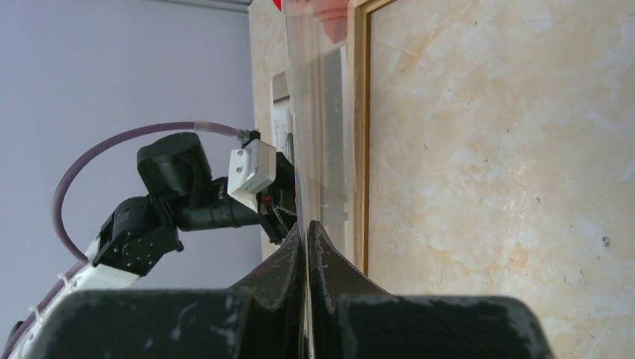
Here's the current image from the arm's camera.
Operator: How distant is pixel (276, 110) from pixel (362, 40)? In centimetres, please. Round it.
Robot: Best guess: 31cm.
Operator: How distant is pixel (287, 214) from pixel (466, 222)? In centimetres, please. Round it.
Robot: Best guess: 18cm.
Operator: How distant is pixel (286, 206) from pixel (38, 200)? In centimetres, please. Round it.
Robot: Best guess: 66cm.
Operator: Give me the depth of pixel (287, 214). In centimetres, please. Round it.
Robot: About 36cm from the camera.
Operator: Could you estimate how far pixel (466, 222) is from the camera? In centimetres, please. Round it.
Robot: The depth is 28cm.
